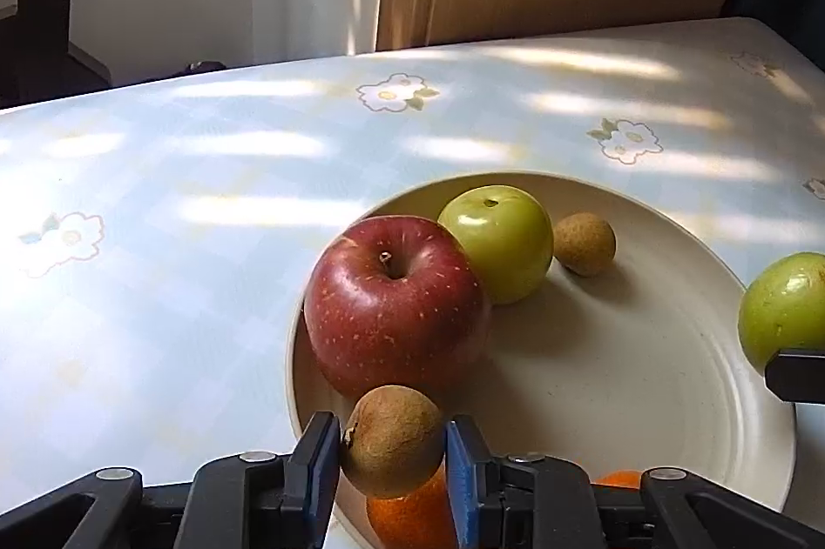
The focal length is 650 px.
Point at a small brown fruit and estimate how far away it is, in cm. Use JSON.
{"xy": [584, 242], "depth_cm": 26.5}
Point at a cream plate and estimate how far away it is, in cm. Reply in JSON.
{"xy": [679, 383], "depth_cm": 24.6}
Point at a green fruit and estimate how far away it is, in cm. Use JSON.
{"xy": [797, 308], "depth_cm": 18.1}
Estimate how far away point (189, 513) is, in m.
0.083
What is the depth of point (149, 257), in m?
0.272
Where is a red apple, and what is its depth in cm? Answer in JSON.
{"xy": [397, 304], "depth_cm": 19.2}
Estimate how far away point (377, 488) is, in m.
0.146
